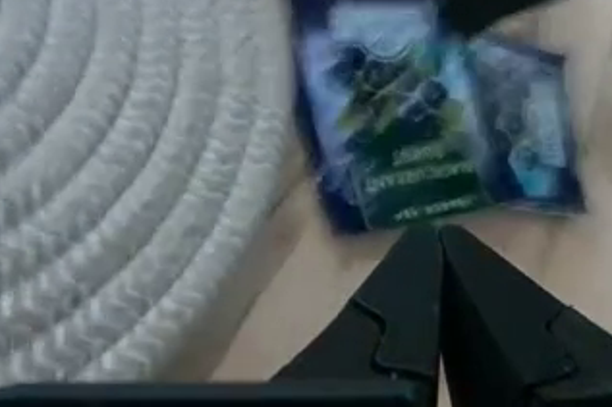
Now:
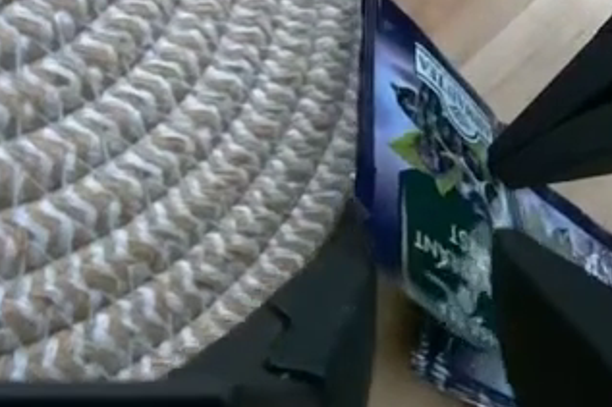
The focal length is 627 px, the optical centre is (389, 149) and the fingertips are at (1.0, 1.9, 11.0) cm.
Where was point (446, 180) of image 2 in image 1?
[384, 117]
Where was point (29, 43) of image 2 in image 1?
out of view
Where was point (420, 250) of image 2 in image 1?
[372, 191]
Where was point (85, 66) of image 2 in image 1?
[28, 116]
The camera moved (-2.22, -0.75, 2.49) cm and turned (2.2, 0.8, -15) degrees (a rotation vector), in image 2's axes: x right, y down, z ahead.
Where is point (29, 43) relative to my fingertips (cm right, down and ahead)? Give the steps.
Same point in image 1: out of view, so can't triangulate
Depth ≈ 9.7 cm
Right of the camera = (x − centre x) × depth / focal length = (29 − 389) × 9.7 / 627 = -5.6 cm
Down from the camera = (y − centre y) × depth / focal length = (43 − 149) × 9.7 / 627 = -1.6 cm
From the fingertips = (right, down, depth) − fingertips = (-5.6, -1.6, 9.7) − (1.0, 1.9, 11.0) = (-6.6, -3.5, -1.3) cm
Between the fingers? no
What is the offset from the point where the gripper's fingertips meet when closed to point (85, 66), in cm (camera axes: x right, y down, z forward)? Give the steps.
Same point in image 1: (28, 116)
Lens distortion: small
Without the rotation = (28, 116) rotated by (-2.2, -0.8, 15) degrees = (36, 46)
Parallax in x = 36 − 85 = -49 px
Pixels from centre = 36 − 389 = -353 px
Depth = (focal length × move right − pixels from centre × move ahead) / parallax = (627 × (-2.22) − (-353) × 2.49) / (-49) = (-1391.94 − (-878.97)) / (-49) = -512.97 / (-49) = 10.5 cm
Right of the camera = (x − centre x) × depth / focal length = (85 − 389) × 10.5 / 627 = -5.1 cm
Down from the camera = (y − centre y) × depth / focal length = (66 − 149) × 10.5 / 627 = -1.4 cm
From the fingertips = (right, down, depth) − fingertips = (-5.1, -1.4, 10.5) − (1.0, 1.9, 11.0) = (-6.1, -3.3, -0.5) cm
Between the fingers? no
